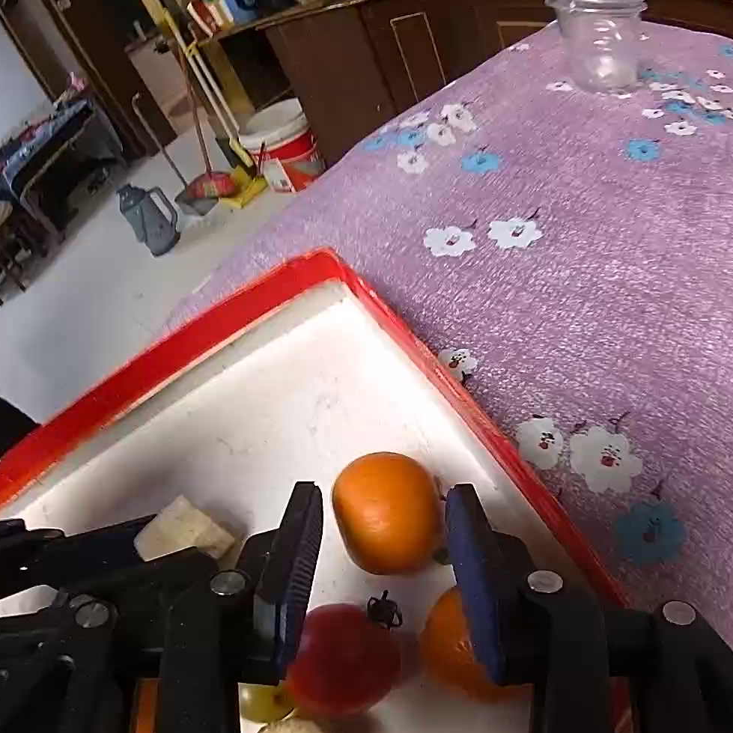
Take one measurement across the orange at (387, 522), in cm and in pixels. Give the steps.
Physical size ~ 3.4 cm
Endpoints: (387, 451), (387, 575)
Apparent size = 575 - 451 = 124 px
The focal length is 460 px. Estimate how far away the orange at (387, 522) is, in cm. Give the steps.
Distance = focal length * physical size / apparent size = 460 * 3.4 / 124 = 12.6 cm
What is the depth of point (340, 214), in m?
0.25
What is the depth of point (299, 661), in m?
0.10
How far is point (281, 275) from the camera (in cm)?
19.3
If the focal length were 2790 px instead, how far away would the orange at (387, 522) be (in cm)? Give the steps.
Distance = focal length * physical size / apparent size = 2790 * 3.4 / 124 = 76.5 cm
